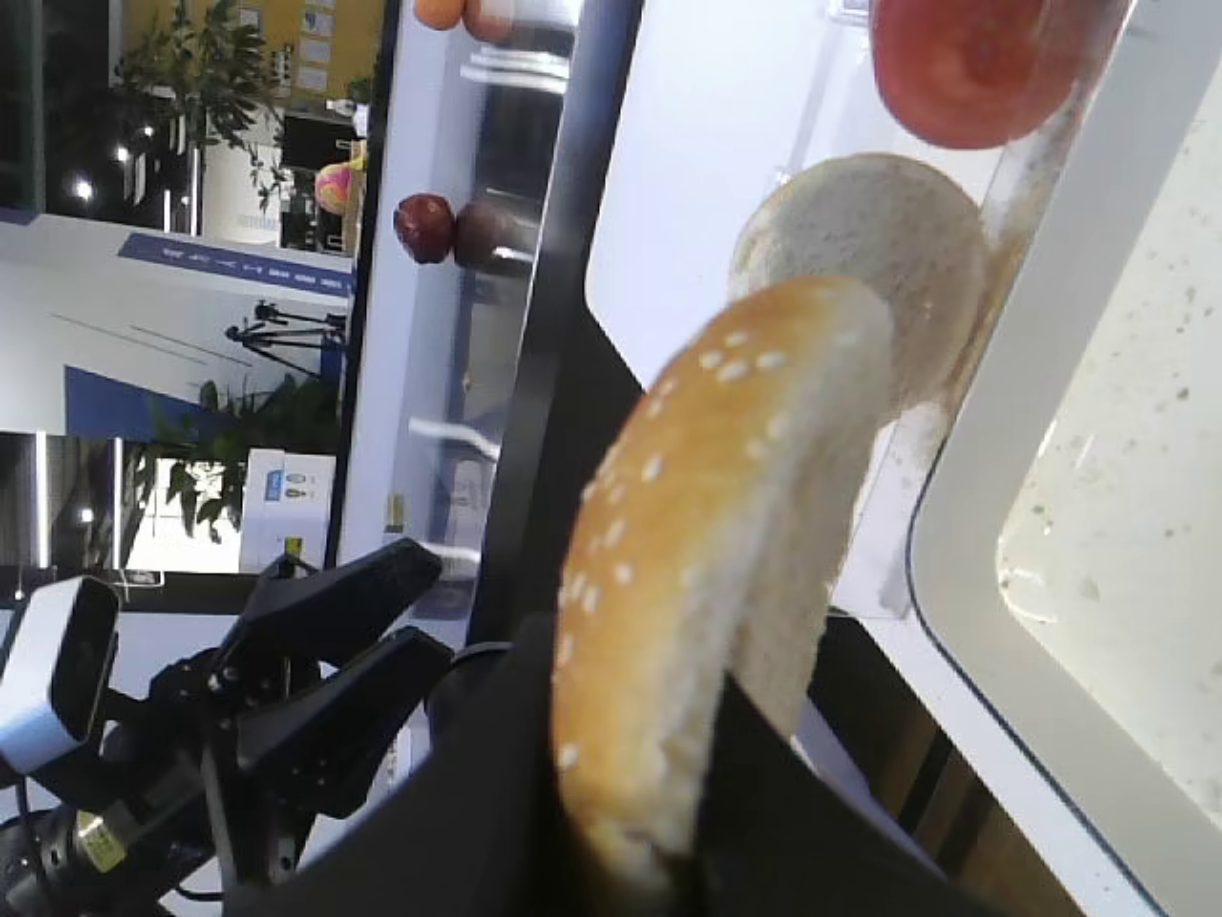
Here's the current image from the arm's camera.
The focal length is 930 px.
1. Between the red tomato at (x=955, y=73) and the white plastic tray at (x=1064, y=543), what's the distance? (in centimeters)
13.3 cm
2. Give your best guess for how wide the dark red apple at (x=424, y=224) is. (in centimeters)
6.7 cm
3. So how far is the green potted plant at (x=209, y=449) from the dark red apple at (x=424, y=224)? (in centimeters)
324.0 cm
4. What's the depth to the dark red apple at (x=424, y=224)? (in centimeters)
110.9 cm
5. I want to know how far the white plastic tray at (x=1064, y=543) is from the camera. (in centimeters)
25.6 cm
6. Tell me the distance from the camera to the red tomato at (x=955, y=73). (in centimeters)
26.0 cm
